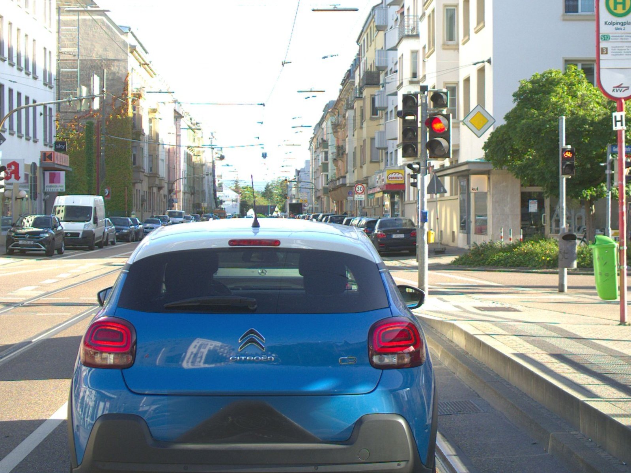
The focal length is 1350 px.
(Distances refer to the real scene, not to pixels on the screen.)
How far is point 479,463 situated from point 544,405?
1.71 meters

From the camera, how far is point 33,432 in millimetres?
9303

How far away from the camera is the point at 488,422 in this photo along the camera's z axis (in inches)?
391

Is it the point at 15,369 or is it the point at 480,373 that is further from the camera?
the point at 15,369

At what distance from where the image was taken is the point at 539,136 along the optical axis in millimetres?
38622

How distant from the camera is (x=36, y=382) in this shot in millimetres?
12064

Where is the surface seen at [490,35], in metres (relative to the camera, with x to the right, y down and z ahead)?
(6.65, -7.61, 51.60)

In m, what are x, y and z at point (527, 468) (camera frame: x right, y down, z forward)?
(1.27, 1.39, 8.16)

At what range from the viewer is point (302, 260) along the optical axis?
6.26 m

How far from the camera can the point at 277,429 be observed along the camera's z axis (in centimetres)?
579

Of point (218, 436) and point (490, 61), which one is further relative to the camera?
point (490, 61)

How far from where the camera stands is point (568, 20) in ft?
158

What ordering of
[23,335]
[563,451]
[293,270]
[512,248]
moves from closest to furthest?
1. [293,270]
2. [563,451]
3. [23,335]
4. [512,248]

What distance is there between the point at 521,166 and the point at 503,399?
31.3m

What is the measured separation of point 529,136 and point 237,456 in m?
34.2

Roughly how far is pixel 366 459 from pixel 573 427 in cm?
348

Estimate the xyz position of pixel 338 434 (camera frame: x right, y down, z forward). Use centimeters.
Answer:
(10, 84, 578)

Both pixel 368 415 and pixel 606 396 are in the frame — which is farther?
pixel 606 396

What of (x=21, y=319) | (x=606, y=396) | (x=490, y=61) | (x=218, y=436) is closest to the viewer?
(x=218, y=436)

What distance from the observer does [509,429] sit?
960 cm

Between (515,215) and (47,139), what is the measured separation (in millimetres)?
29428

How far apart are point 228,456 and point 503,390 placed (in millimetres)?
5238

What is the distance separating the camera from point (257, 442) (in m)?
5.79
